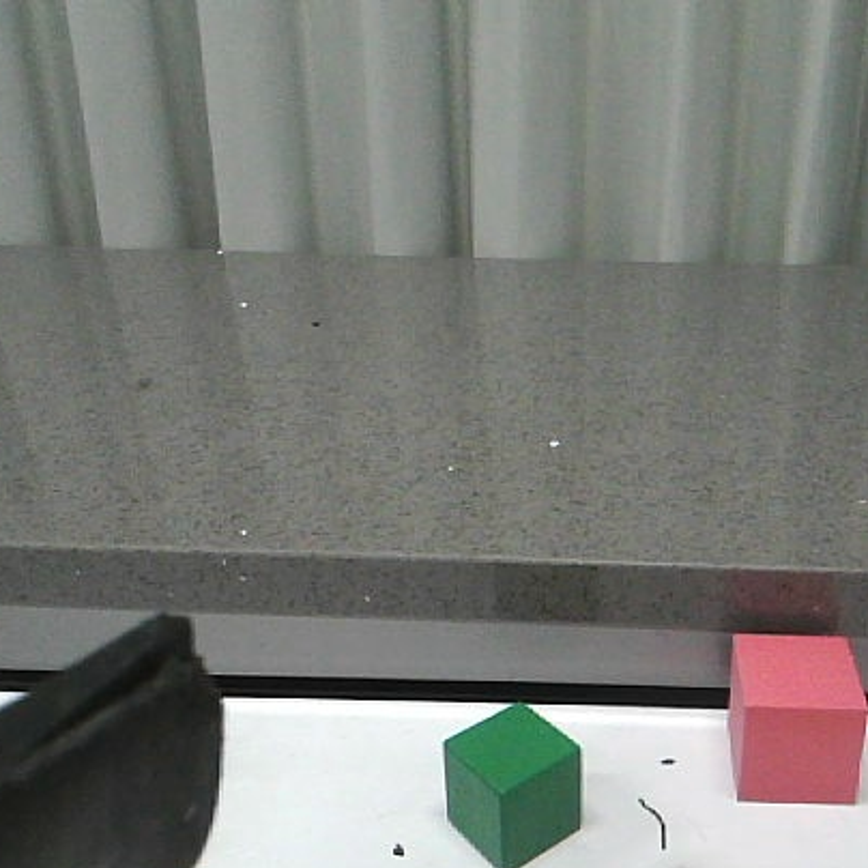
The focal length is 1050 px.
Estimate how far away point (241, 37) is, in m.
1.050
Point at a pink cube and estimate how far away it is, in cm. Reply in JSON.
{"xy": [798, 703], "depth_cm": 50.8}
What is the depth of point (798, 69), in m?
1.063
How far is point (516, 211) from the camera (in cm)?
111.8
